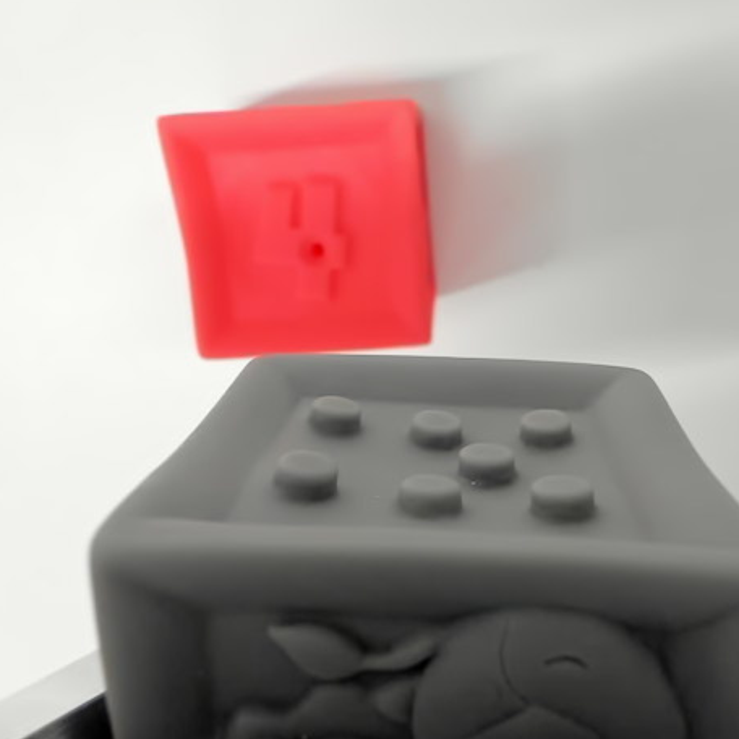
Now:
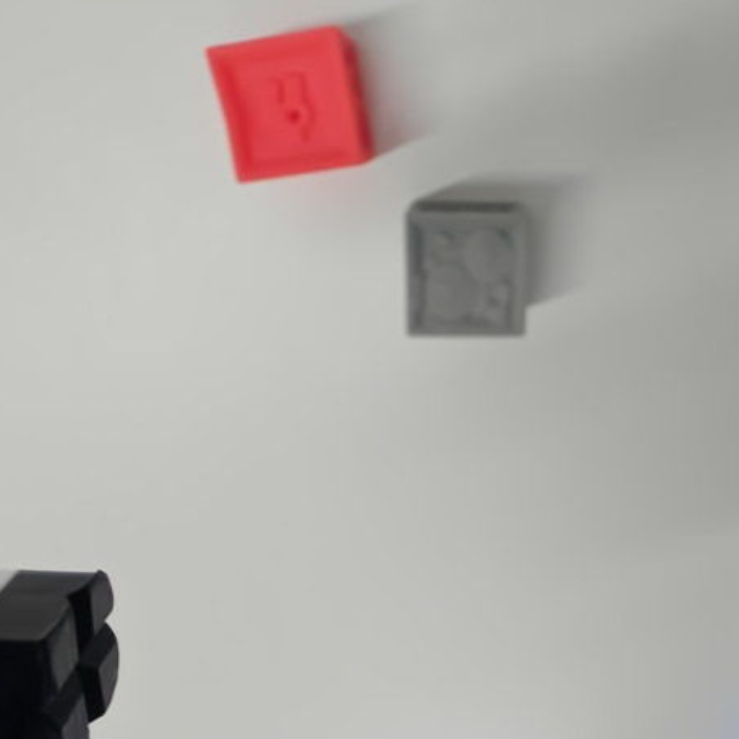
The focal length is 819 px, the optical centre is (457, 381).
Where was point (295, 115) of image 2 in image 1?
[318, 250]
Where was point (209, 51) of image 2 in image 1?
[170, 125]
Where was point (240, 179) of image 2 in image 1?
[206, 354]
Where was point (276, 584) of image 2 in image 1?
out of view
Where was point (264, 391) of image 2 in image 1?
hidden
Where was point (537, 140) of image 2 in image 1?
[703, 292]
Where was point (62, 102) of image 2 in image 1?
out of view
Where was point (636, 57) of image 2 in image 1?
out of view
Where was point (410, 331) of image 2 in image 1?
hidden
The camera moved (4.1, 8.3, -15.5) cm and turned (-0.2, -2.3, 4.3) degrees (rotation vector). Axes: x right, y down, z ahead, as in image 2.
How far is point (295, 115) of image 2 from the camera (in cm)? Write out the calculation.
In image 1: (318, 250)
Lens distortion: small
Corrected for the turn = (318, 250) rotated by (0.2, 2.3, -4.3) degrees = (342, 257)
Disparity in y = 257 - 115 = 142 px
Pixels from centre = 257 - 381 = -124 px
Depth = (focal length * move down - pixels from centre * move ahead) / disparity = (819 * 8.3 - (-124) * (-15.5)) / 142 = (6797.7 - 1922) / 142 = 4875.7 / 142 = 34.3 cm
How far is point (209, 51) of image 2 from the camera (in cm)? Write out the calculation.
In image 1: (170, 125)
Lens distortion: small
Corrected for the turn = (170, 125) rotated by (0.2, 2.3, -4.3) degrees = (188, 146)
Disparity in y = 146 - 51 = 95 px
Pixels from centre = 146 - 381 = -235 px
Depth = (focal length * move down - pixels from centre * move ahead) / disparity = (819 * 8.3 - (-235) * (-15.5)) / 95 = (6797.7 - 3642.5) / 95 = 3155.2 / 95 = 33.2 cm
